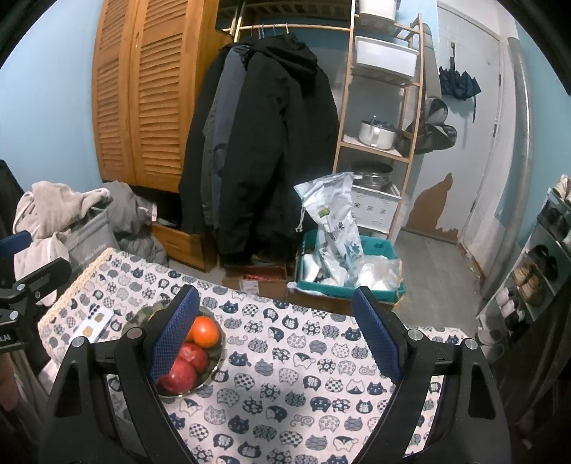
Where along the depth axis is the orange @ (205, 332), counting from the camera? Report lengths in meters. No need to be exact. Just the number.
0.37
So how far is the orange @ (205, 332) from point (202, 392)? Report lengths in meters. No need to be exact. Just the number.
0.13
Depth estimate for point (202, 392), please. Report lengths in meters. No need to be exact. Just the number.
0.32
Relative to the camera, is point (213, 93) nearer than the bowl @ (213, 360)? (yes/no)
No.
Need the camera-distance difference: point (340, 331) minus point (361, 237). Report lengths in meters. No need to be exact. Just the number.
-0.34
